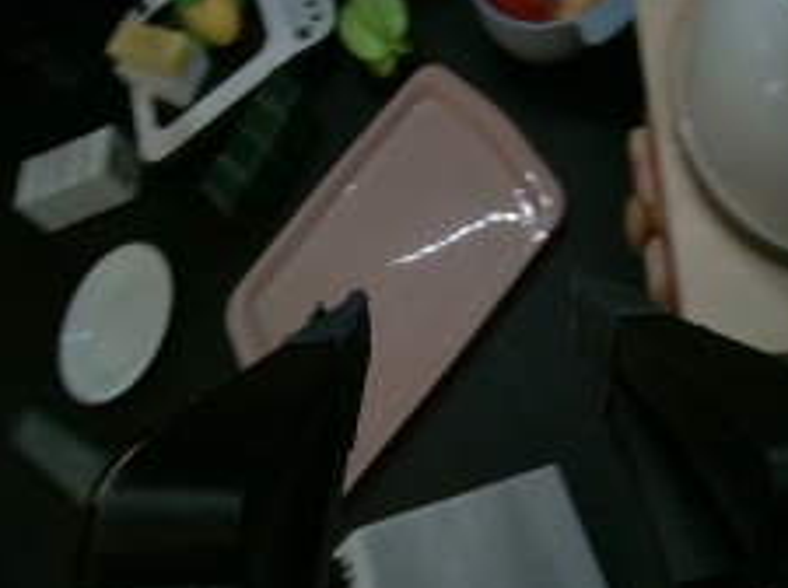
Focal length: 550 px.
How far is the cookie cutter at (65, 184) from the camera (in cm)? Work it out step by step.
Real span ~ 10.9 cm
Edge pixels: (16, 205), (136, 156)
Apparent span = sqrt((136 - 16)**2 + (205 - 156)**2) = 130 px
Distance from the camera = focal length * real span / apparent span = 550 * 10.9 / 130 = 46.1 cm
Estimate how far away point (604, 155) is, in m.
0.380
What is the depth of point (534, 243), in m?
0.362
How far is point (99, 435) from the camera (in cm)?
40.7
